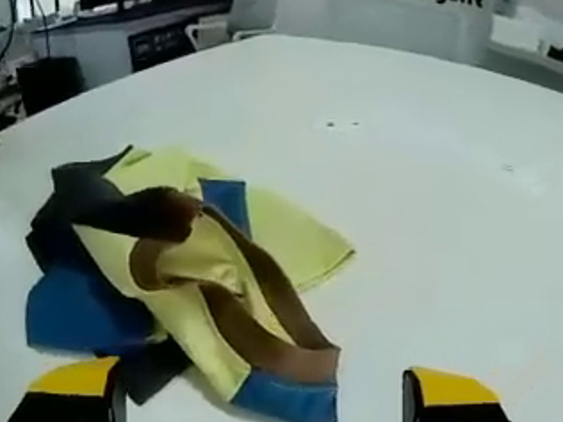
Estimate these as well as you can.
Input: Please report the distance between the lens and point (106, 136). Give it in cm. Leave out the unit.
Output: 45.2
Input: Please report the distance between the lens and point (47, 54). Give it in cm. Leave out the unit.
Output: 213.1
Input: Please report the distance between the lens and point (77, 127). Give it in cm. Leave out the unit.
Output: 48.3
